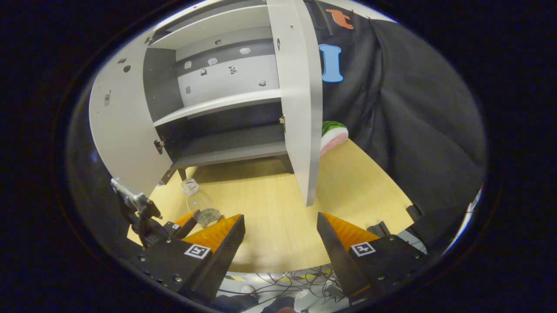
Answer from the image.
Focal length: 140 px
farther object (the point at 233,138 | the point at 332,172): The point at 233,138.
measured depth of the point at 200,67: 0.442 m.
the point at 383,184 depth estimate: 0.410 m.
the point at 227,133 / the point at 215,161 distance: 0.242 m.
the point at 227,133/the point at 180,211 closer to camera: The point at 180,211.
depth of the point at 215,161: 0.468 m.
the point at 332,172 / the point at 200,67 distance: 0.811 m.
